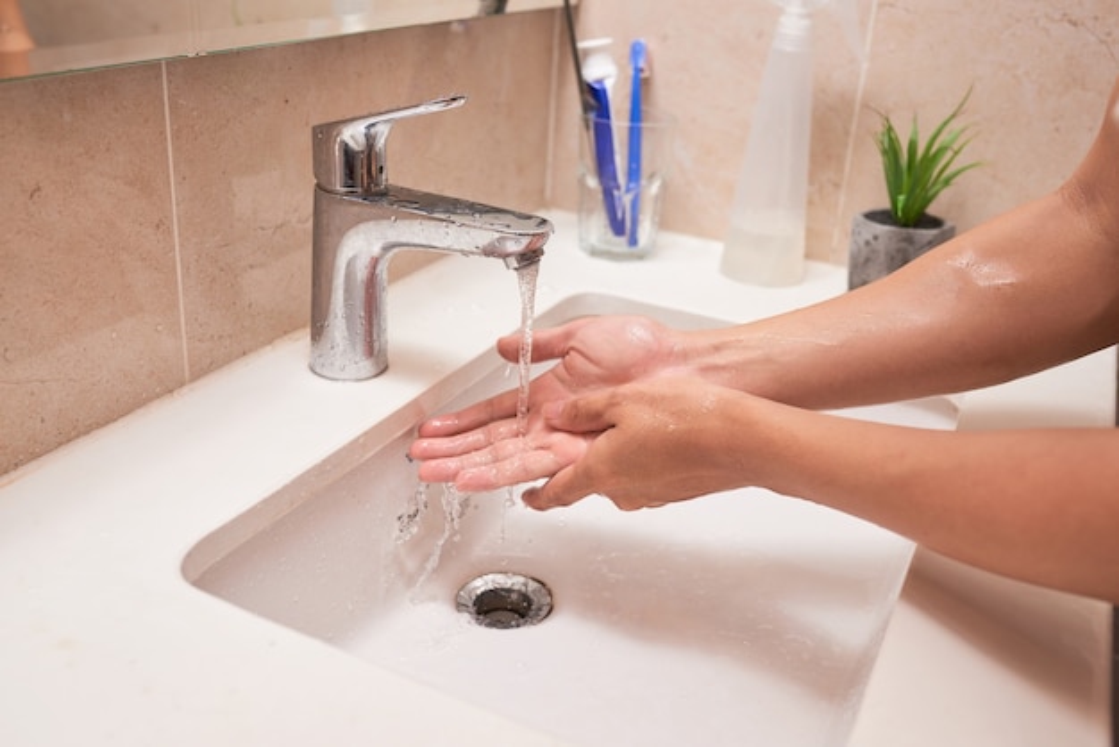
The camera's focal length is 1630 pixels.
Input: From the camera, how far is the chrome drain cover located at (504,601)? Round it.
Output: 106 centimeters
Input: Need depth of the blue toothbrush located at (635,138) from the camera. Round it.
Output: 125 centimeters
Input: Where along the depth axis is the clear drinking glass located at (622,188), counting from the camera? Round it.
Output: 126 centimeters
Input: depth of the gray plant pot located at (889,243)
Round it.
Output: 119 centimeters
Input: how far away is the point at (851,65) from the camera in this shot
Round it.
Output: 124 centimeters
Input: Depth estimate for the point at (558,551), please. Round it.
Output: 110 centimeters
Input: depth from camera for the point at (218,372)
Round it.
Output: 105 centimeters
